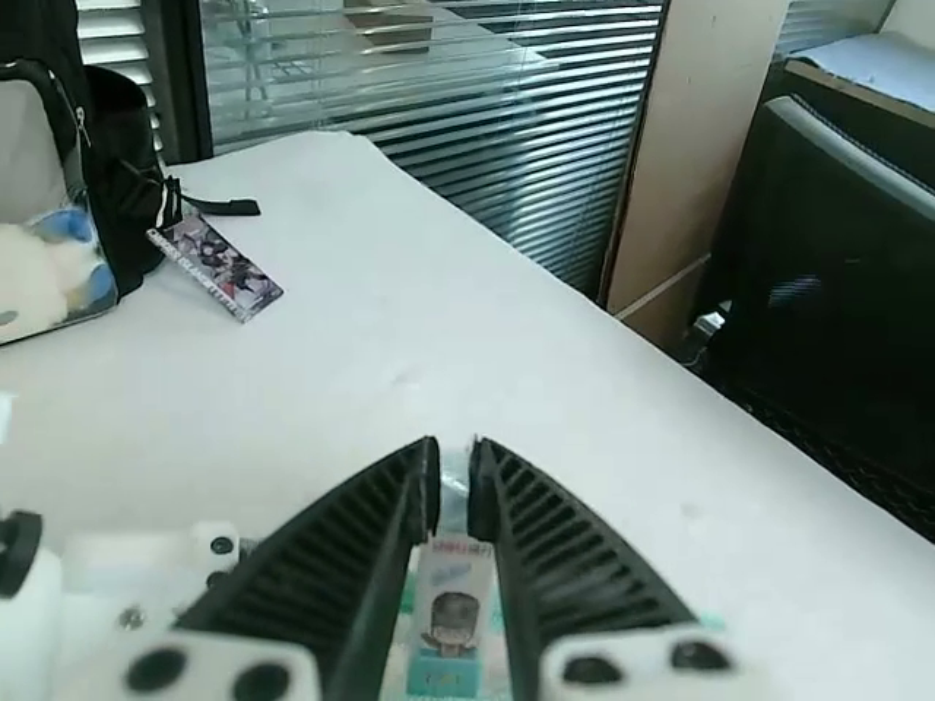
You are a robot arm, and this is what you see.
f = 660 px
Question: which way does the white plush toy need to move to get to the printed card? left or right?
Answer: right

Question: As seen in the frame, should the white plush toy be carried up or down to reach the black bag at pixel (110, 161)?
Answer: up

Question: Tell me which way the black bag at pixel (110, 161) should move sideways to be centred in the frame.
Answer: right

